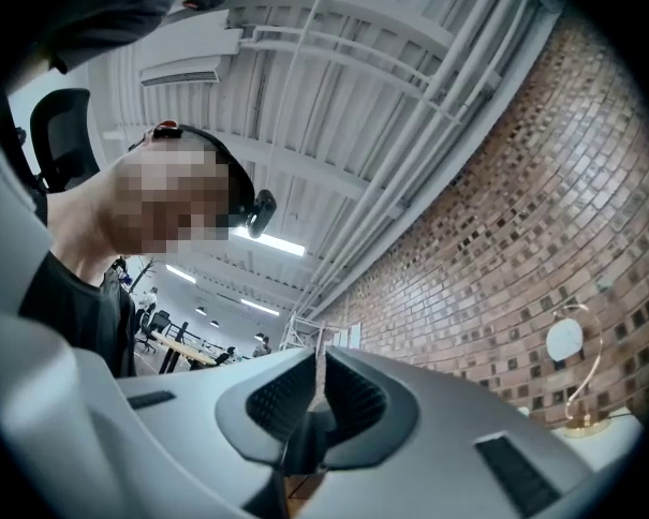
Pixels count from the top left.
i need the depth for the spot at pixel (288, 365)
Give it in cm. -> 7.7 cm.
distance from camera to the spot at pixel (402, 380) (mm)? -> 60 mm.
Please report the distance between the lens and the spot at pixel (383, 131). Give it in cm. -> 137.8 cm.
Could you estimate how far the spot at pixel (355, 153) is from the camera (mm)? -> 1627 mm.
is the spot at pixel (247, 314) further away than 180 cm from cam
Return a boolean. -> True
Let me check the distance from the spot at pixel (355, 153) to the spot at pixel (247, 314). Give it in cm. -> 492.1 cm.
